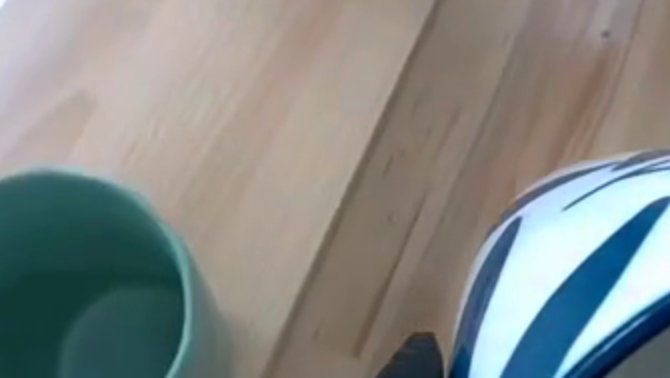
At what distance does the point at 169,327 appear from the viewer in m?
0.28

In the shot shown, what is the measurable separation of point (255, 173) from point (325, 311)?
3.01 inches

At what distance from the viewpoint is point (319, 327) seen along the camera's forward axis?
1.047 feet

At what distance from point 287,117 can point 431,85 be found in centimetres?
9.7

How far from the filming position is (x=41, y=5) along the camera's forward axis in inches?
13.69

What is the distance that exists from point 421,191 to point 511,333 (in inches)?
10.46

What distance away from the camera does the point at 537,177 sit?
0.34 m

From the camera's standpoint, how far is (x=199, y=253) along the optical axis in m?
0.29

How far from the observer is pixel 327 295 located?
325 mm

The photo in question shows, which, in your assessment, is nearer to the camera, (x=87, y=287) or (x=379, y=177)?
(x=87, y=287)

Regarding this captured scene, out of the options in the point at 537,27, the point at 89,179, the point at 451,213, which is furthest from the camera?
the point at 537,27

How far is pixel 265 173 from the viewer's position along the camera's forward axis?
12.02 inches

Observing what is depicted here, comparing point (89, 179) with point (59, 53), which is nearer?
point (89, 179)

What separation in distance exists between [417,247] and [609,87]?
0.15m

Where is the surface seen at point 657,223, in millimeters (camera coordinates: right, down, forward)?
(40, 4, 77)

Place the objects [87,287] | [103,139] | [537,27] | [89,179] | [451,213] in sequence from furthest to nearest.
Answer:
1. [537,27]
2. [451,213]
3. [103,139]
4. [87,287]
5. [89,179]

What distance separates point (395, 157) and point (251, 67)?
87mm

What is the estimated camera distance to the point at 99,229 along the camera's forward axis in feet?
0.74

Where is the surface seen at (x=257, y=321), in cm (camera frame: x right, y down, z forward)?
(-3.3, 5.7, 27.8)

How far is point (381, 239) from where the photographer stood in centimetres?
33.5

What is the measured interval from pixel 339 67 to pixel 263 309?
12.5 cm

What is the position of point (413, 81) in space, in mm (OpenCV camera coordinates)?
(45, -60, 371)

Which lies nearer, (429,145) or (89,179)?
(89,179)
